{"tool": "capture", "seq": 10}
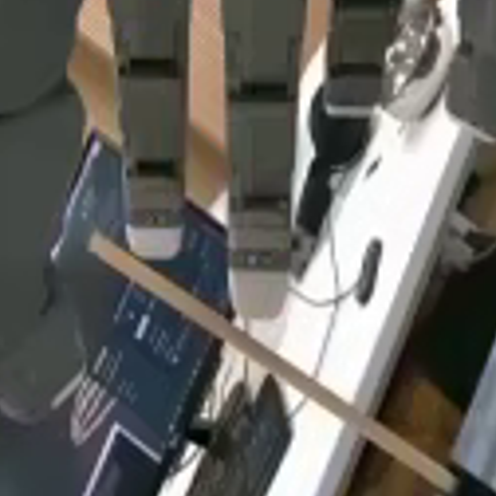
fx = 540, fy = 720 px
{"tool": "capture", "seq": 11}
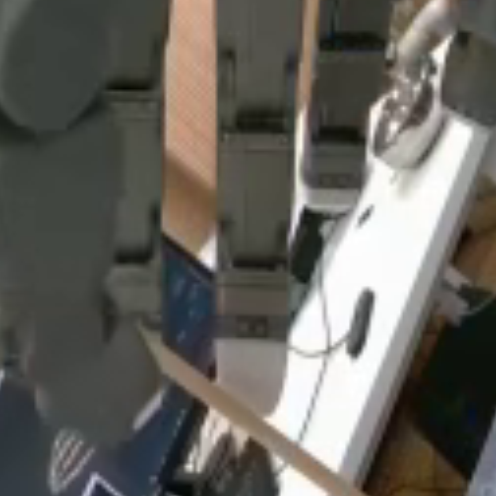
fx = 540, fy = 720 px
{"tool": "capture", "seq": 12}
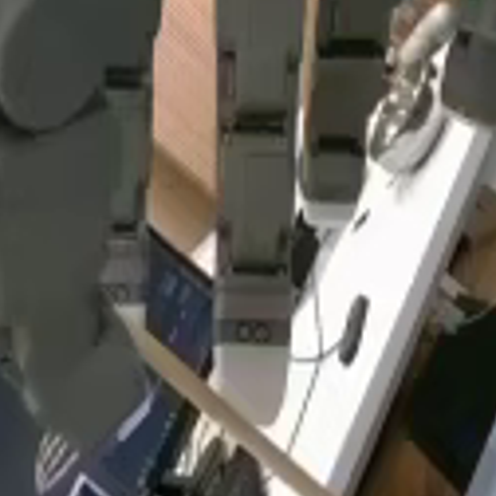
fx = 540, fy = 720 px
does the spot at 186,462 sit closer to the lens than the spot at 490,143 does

no

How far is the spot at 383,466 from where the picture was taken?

roughly 184cm

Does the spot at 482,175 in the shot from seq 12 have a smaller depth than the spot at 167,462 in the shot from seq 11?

yes

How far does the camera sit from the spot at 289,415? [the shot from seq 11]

roughly 72cm

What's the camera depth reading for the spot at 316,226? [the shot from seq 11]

roughly 86cm

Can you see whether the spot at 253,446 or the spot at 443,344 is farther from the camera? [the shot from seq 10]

the spot at 443,344

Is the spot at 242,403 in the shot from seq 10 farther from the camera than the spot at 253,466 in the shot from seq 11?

yes

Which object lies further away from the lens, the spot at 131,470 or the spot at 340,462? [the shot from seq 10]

the spot at 131,470

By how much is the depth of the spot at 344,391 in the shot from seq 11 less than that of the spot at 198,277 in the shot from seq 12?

26cm

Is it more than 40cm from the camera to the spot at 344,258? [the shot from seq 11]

yes

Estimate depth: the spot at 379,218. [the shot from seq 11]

roughly 72cm

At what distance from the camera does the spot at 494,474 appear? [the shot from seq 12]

roughly 22cm

